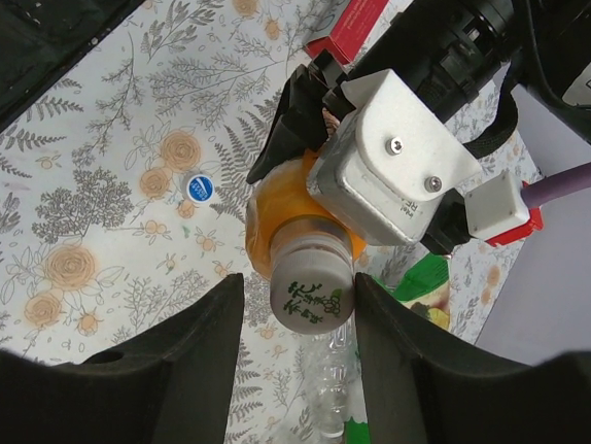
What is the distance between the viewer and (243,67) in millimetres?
436

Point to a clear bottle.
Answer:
[327, 413]

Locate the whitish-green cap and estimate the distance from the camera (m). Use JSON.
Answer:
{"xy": [312, 294], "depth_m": 0.137}

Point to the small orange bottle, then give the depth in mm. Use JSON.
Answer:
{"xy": [273, 219], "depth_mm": 162}

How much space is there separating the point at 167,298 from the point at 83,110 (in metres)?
0.190

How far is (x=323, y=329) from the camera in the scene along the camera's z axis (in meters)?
0.144

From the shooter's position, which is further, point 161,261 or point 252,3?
point 252,3

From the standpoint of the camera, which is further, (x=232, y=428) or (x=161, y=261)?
(x=232, y=428)

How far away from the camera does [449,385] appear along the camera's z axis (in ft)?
0.171

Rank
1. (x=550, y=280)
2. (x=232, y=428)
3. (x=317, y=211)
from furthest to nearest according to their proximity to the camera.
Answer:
(x=550, y=280), (x=232, y=428), (x=317, y=211)

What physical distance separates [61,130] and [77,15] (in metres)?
0.101

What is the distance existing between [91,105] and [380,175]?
12.69 inches

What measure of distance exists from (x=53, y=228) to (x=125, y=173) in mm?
77

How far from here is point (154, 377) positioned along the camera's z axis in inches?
2.38

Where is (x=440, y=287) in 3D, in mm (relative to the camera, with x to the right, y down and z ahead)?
(177, 81, 490)

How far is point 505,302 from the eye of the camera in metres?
0.747

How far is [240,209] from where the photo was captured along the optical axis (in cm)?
44.4

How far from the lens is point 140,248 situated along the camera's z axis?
15.35 inches

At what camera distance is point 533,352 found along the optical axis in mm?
657

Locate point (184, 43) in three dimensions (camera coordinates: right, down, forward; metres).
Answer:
(-0.109, -0.175, 0.401)
